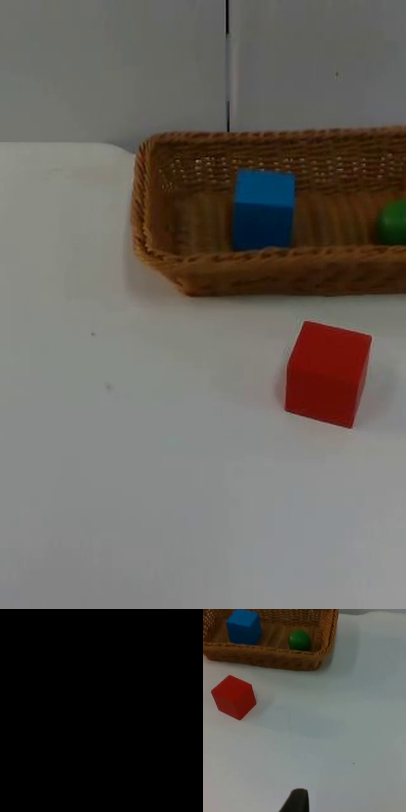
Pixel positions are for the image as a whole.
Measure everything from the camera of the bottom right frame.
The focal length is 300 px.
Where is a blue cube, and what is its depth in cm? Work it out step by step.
Location: (243, 626)
Endpoints: (226, 625), (260, 627)
Span in pixels = √((260 − 226)² + (627 − 625)²) = 34 px
Actual span ≈ 7.0 cm
Distance = focal length × actual span ÷ span in pixels = 300 × 7.0 ÷ 34 = 61.8 cm
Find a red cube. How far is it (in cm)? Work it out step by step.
Location: (233, 697)
Endpoints: (220, 682), (249, 711)
Span in pixels = √((249 − 220)² + (711 − 682)²) = 41 px
Actual span ≈ 6.6 cm
Distance = focal length × actual span ÷ span in pixels = 300 × 6.6 ÷ 41 = 48.3 cm
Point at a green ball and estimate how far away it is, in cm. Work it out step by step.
Location: (299, 640)
Endpoints: (289, 640), (310, 640)
Span in pixels = 310 − 289 = 21 px
Actual span ≈ 4.3 cm
Distance = focal length × actual span ÷ span in pixels = 300 × 4.3 ÷ 21 = 61.4 cm
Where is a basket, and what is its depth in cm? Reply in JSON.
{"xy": [264, 660], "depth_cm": 58.4}
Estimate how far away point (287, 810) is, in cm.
9.5
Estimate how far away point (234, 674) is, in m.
0.595
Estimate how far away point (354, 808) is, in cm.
42.2
